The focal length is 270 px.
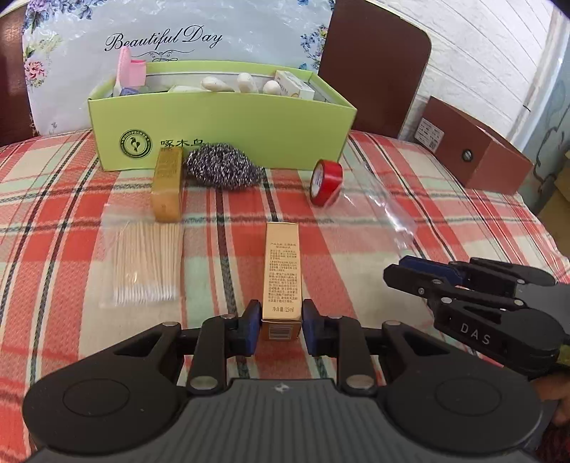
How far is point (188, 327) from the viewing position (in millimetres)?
162

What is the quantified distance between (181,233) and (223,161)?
0.076 meters

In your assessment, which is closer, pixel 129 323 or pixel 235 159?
pixel 129 323

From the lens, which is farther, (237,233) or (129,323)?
(237,233)

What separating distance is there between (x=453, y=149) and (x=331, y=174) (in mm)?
341

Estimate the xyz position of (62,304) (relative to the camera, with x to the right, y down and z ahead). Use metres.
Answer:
(-0.165, 0.048, 0.145)

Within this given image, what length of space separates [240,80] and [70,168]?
226 mm

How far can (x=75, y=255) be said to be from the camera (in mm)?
173

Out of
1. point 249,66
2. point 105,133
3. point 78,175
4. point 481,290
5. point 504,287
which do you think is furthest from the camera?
point 249,66

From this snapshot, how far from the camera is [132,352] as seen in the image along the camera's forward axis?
7.5cm

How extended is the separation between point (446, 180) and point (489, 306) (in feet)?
1.171

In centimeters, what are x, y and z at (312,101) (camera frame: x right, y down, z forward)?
(3.1, -14.0, 23.8)

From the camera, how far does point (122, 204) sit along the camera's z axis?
218mm

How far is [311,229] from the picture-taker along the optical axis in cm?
24.9

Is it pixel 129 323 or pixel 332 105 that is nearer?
pixel 129 323

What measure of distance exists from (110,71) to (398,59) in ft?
1.550

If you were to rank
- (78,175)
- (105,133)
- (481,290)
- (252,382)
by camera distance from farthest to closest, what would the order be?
(78,175)
(105,133)
(481,290)
(252,382)

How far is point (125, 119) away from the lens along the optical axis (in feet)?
0.674

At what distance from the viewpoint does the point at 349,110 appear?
25.3cm

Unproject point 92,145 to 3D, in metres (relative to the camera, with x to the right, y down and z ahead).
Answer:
(-0.254, -0.129, 0.273)

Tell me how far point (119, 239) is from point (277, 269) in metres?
0.139

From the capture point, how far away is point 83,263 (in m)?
0.172

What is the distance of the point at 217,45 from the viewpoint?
0.963ft
